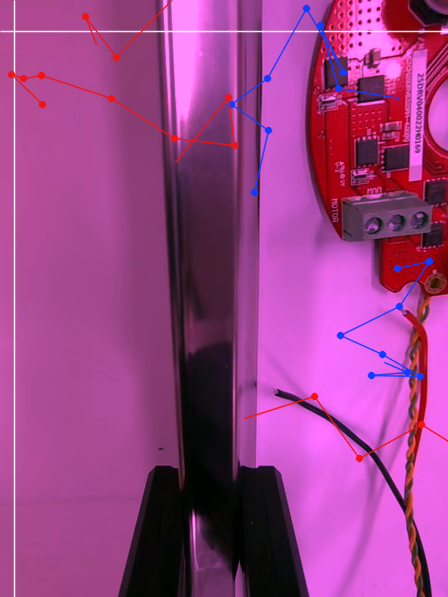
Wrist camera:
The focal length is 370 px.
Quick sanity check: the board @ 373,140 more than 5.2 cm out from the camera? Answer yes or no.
yes
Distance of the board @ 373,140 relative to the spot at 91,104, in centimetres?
8.0
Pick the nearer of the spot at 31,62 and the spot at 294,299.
spot at 31,62
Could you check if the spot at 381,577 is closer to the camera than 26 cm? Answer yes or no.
yes
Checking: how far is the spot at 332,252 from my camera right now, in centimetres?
11.7
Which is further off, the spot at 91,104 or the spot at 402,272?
spot at 402,272
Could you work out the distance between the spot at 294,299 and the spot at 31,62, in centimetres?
9.9
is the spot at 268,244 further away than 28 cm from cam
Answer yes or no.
no
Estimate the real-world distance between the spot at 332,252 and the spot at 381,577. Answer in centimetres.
16.1
